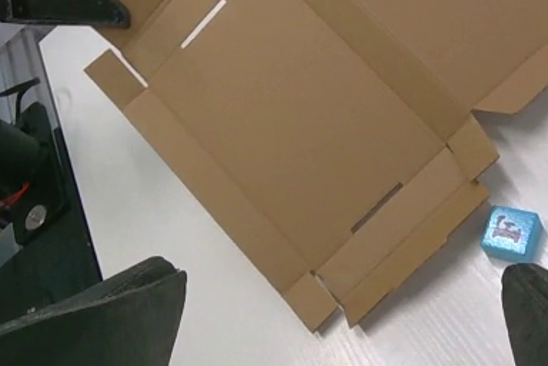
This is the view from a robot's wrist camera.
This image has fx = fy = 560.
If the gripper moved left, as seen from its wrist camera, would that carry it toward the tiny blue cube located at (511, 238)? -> No
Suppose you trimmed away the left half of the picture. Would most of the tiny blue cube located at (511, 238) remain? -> Yes
